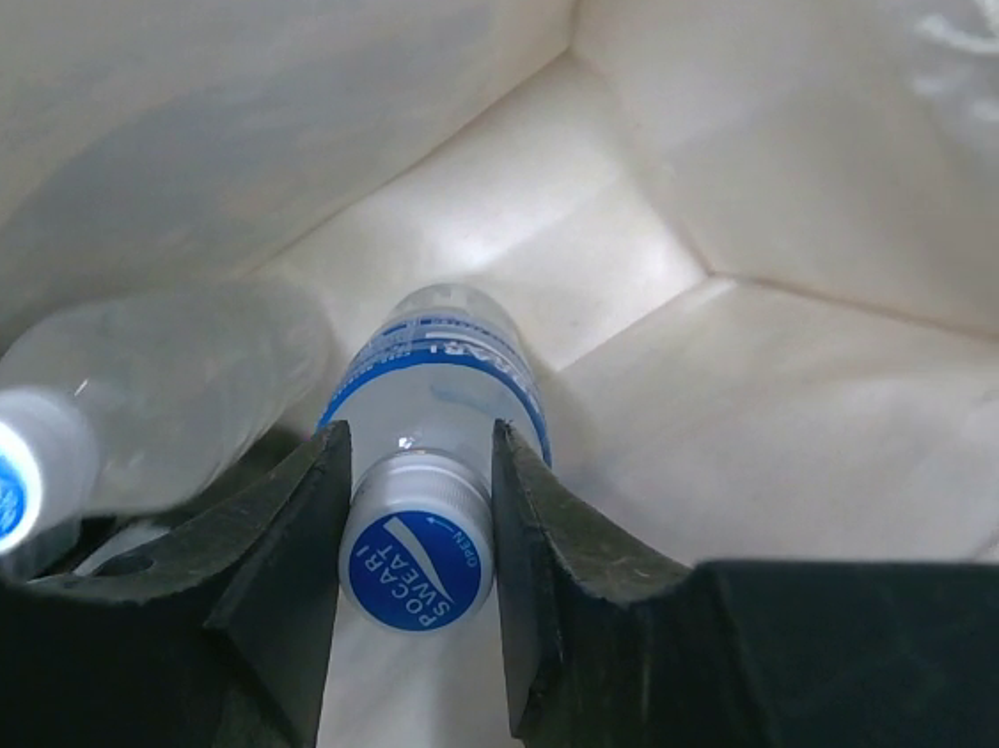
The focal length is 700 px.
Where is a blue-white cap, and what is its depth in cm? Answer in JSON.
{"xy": [417, 546], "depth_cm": 12.3}
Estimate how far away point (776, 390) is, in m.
0.170
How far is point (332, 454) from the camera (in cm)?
12.4
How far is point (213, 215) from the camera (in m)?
0.258
